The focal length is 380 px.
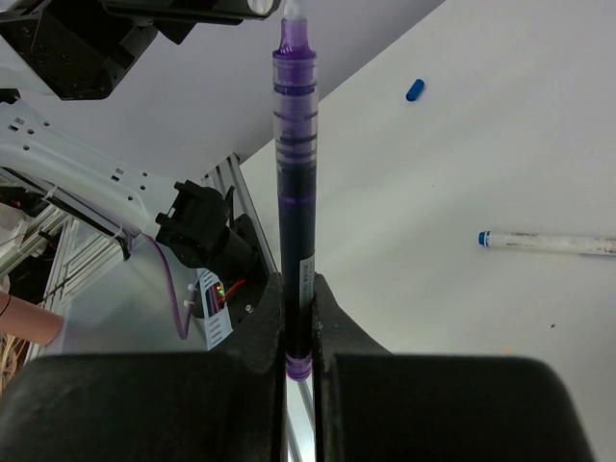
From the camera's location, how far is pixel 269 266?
518mm

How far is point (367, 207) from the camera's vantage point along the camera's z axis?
1.586 feet

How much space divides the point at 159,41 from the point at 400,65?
0.40 metres

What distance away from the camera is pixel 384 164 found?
508 mm

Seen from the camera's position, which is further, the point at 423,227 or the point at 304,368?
the point at 423,227

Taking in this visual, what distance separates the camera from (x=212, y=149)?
0.76 meters

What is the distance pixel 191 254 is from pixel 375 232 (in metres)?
0.22

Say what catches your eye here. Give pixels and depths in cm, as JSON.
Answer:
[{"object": "purple pen", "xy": [294, 192], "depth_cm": 9.0}, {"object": "dark blue cap", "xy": [415, 90], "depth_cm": 54.6}]

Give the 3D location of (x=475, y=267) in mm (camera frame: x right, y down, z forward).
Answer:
(163, 34, 360)

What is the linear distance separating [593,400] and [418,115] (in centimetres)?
38.9

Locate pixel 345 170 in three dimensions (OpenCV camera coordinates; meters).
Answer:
(0.057, -0.089, 0.547)

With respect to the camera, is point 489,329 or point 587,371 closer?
point 587,371

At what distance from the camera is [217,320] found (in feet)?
1.70

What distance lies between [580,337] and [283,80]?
1.047 ft

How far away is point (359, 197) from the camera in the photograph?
0.50 meters

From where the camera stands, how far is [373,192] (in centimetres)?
49.1

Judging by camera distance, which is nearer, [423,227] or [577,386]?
[577,386]

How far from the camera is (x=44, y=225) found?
3.827 feet
